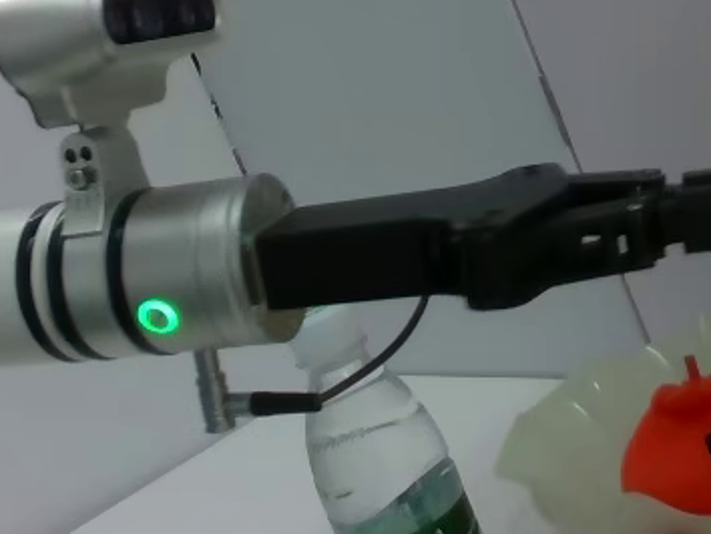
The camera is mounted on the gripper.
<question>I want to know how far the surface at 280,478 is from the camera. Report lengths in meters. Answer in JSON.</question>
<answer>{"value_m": 0.910}</answer>
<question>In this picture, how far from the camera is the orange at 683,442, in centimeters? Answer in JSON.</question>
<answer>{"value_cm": 55.6}</answer>
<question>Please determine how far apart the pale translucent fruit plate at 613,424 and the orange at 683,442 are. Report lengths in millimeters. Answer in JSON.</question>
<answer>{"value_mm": 113}</answer>
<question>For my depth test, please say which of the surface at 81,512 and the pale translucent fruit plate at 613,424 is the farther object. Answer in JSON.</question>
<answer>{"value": "surface at 81,512"}</answer>
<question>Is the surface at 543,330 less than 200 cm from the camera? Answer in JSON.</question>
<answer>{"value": true}</answer>
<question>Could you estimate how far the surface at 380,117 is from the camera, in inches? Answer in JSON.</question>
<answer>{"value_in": 35.2}</answer>
